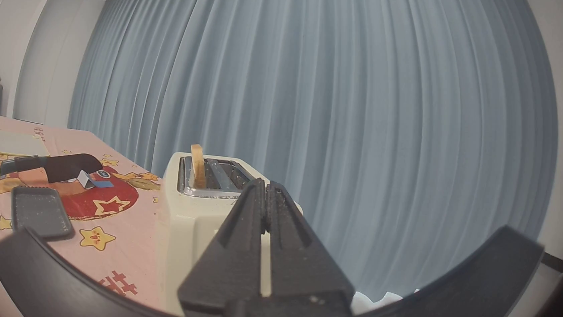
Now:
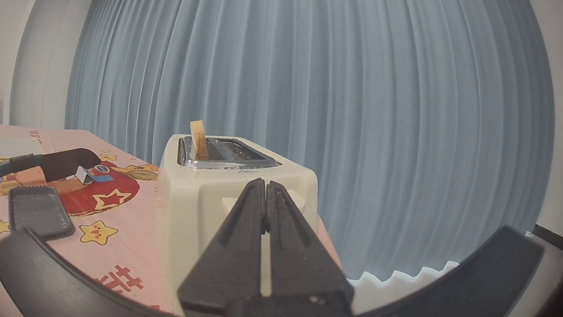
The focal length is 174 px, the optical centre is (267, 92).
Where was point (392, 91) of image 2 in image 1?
[395, 113]
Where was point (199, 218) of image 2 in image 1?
[193, 244]
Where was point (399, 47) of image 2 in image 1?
[404, 69]
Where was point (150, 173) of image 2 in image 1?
[149, 182]
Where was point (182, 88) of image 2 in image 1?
[187, 98]
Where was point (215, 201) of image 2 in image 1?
[209, 229]
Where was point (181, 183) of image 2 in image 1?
[179, 212]
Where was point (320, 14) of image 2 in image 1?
[327, 33]
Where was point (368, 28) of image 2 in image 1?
[374, 49]
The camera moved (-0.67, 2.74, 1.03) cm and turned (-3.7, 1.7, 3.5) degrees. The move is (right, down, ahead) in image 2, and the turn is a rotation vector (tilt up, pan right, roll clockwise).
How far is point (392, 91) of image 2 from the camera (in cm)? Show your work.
In image 1: (395, 113)
Lens distortion: too large to triangulate
Estimated depth ~ 77.6 cm
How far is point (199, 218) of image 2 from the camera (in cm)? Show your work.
In image 1: (193, 244)
Lens distortion: too large to triangulate
Estimated depth ~ 8.8 cm
